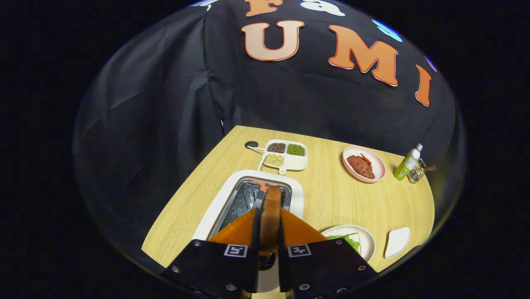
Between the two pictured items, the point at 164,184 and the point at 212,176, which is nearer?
the point at 212,176

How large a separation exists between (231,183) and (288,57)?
64.9 centimetres

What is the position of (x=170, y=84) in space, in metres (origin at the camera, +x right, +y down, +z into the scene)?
(-0.508, -0.415, 0.460)

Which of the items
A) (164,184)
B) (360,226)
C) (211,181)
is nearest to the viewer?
(360,226)

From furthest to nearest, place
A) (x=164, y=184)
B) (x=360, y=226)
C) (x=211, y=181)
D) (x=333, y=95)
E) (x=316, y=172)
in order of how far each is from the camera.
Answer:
(x=164, y=184) → (x=333, y=95) → (x=316, y=172) → (x=211, y=181) → (x=360, y=226)

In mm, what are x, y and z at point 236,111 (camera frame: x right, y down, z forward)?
(-220, -326, 838)

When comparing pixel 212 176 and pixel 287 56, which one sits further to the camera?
pixel 287 56

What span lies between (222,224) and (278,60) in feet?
2.37

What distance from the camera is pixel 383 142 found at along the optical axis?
0.56 m

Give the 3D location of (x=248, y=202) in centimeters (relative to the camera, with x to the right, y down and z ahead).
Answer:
(-3.3, 8.7, 20.2)

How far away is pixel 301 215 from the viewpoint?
0.15 meters

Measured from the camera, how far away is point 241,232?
0.286 ft

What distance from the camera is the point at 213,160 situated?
471 mm

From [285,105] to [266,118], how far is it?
158 mm

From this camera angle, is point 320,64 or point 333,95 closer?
point 320,64

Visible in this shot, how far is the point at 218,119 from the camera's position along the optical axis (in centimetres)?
84.9

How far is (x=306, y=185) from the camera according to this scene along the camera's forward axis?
39.1 centimetres

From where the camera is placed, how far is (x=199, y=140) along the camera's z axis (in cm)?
79.9

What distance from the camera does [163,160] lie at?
611mm

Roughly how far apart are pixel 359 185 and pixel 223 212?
426mm

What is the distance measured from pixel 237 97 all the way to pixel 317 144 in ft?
1.87

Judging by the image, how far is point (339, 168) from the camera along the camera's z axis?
1.476ft

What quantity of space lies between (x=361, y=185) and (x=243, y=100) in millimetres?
788
